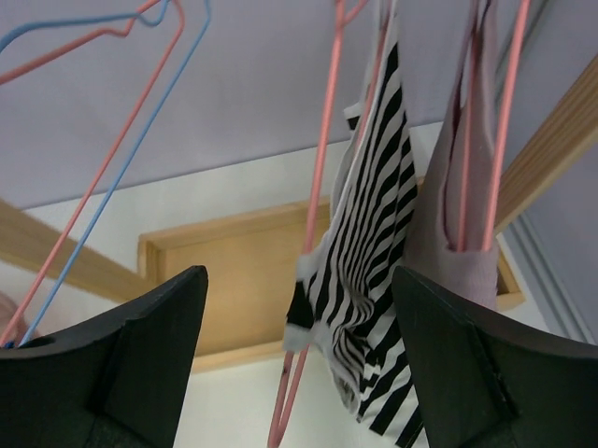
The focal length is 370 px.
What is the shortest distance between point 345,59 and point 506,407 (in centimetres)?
58.0

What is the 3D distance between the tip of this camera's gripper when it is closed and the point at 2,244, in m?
0.291

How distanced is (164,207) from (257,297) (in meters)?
0.269

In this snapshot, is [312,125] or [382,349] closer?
[382,349]

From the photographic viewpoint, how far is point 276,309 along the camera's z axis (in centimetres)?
59.1

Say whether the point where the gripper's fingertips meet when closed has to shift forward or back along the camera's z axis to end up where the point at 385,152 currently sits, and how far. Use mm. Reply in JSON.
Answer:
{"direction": "forward", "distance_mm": 213}

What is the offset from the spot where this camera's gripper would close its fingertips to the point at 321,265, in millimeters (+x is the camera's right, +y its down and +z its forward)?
(12, 1, 49)

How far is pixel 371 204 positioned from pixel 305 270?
0.206 meters

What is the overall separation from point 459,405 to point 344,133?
67.6cm

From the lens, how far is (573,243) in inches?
22.32

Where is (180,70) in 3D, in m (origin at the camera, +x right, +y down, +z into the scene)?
(-0.171, -0.222, 0.510)

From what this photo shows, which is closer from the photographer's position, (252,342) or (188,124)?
(252,342)

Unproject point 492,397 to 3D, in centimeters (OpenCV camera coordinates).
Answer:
(3.8, 3.4, 7.2)

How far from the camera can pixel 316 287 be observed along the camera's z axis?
196 millimetres

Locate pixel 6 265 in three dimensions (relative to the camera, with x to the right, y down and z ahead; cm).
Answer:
(-56.4, 7.1, 68.7)

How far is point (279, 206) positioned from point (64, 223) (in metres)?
0.443

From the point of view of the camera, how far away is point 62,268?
1.206ft

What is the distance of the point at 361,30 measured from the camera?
52.5 cm

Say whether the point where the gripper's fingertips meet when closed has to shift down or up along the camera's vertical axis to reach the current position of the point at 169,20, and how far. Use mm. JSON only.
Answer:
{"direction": "up", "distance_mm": 285}

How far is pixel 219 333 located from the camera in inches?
22.91

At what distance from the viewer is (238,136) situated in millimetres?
676

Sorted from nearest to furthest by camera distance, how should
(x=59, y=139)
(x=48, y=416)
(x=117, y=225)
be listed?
(x=48, y=416) < (x=59, y=139) < (x=117, y=225)

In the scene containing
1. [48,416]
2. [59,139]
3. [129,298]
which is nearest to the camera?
[48,416]

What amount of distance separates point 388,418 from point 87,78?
63.7 cm

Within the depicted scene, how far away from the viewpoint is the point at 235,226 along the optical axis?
63.2 cm

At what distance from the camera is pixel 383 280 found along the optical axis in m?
0.531

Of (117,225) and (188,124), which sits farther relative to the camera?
(117,225)
